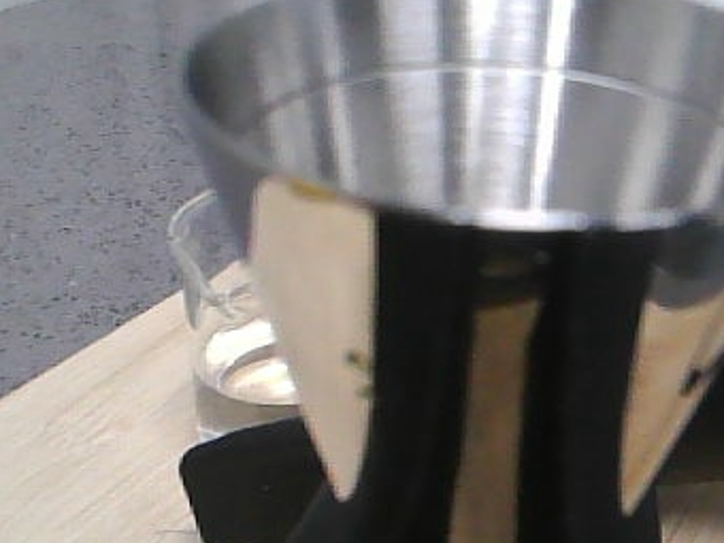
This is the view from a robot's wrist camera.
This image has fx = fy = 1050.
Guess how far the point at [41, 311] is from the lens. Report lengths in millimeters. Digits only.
347
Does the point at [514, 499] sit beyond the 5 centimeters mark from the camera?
Yes.
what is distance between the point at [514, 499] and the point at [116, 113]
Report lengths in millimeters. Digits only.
441
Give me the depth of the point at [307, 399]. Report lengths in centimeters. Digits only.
8.3
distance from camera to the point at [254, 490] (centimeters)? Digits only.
21.4
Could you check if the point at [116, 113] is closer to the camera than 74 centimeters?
Yes.
